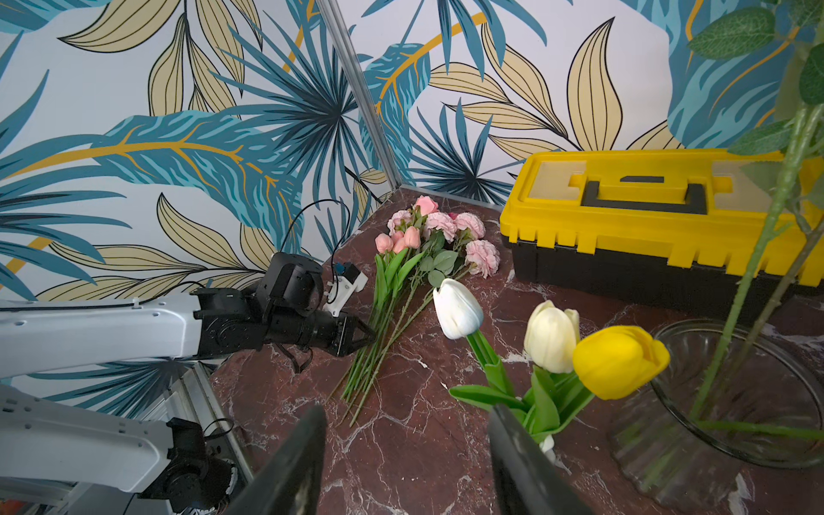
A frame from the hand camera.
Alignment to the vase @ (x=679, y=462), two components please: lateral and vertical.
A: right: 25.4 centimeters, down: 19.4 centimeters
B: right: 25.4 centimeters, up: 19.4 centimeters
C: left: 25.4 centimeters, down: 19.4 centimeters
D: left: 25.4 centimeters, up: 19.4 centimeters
A
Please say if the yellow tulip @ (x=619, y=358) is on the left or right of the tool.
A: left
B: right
B
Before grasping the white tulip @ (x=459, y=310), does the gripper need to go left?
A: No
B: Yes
A
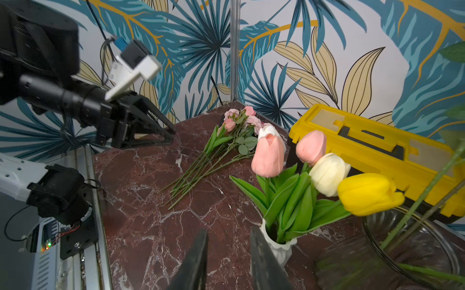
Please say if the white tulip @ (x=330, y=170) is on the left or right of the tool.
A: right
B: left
A
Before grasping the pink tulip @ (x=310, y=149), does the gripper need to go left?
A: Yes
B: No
B
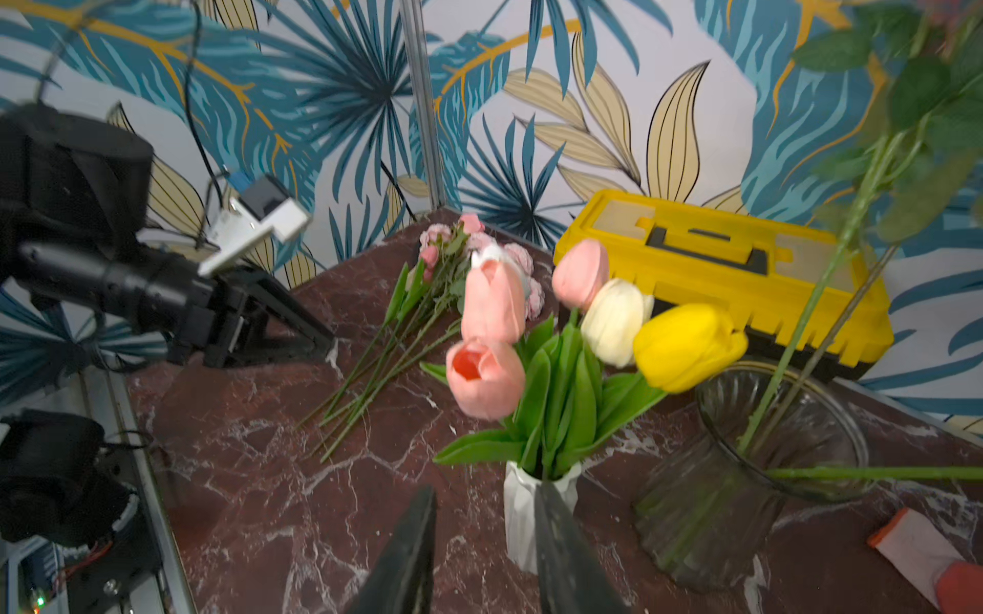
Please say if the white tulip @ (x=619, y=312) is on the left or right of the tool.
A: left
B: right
B
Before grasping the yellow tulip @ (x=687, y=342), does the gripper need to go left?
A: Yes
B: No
B
